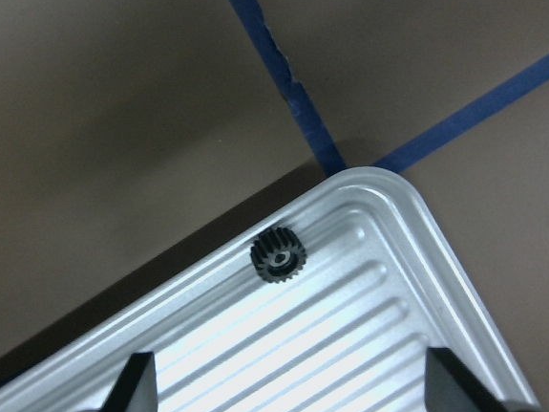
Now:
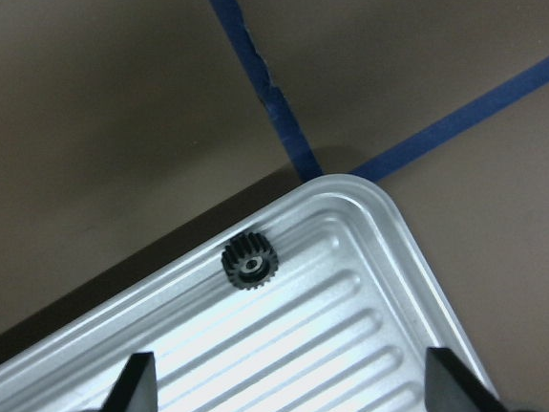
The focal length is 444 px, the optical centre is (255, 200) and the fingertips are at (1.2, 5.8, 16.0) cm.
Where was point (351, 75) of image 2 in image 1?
[371, 68]
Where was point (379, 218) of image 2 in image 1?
[404, 208]
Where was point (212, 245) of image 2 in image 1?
[241, 240]
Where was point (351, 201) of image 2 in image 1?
[376, 193]
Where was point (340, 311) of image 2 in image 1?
[367, 300]
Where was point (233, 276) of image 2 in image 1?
[263, 270]
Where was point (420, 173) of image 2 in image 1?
[443, 162]
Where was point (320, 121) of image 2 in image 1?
[342, 115]
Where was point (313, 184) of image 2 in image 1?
[338, 178]
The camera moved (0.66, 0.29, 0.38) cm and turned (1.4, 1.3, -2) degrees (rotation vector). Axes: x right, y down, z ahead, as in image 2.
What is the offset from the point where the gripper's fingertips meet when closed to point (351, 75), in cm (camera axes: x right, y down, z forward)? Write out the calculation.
Same point in image 1: (371, 68)
Lens distortion: small
Without the rotation = (371, 68) rotated by (-1.4, -1.3, 2) degrees = (364, 84)
Disparity in x = 364 - 351 = 13 px
Pixels from centre = 364 - 255 = 109 px
Depth = (focal length · move right - pixels from centre · move ahead) / disparity = (444 · 0.66 - 109 · 0.38) / 13 = (293.04 - 41.42) / 13 = 251.62 / 13 = 19.4 cm
Right of the camera = (x - centre x) · depth / focal length = (351 - 255) · 19.4 / 444 = 4.2 cm
Down from the camera = (y - centre y) · depth / focal length = (75 - 200) · 19.4 / 444 = -5.5 cm
Offset = (right, down, depth) - fingertips = (4.2, -5.5, 19.4) - (1.2, 5.8, 16.0) = (3.0, -11.3, 3.4) cm
Is that point where the fingertips would close? no
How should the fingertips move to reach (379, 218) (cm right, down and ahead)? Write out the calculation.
Same point in image 1: (404, 208)
Lens distortion: small
Without the rotation = (404, 208) rotated by (-1.4, -1.3, 2) degrees = (392, 224)
Disparity in x = 392 - 379 = 13 px
Pixels from centre = 392 - 255 = 137 px
Depth = (focal length · move right - pixels from centre · move ahead) / disparity = (444 · 0.66 - 137 · 0.38) / 13 = (293.04 - 52.06) / 13 = 240.98 / 13 = 18.5 cm
Right of the camera = (x - centre x) · depth / focal length = (379 - 255) · 18.5 / 444 = 5.2 cm
Down from the camera = (y - centre y) · depth / focal length = (218 - 200) · 18.5 / 444 = 0.8 cm
Offset = (right, down, depth) - fingertips = (5.2, 0.8, 18.5) - (1.2, 5.8, 16.0) = (4.0, -5.0, 2.5) cm
Is that point where the fingertips would close? no
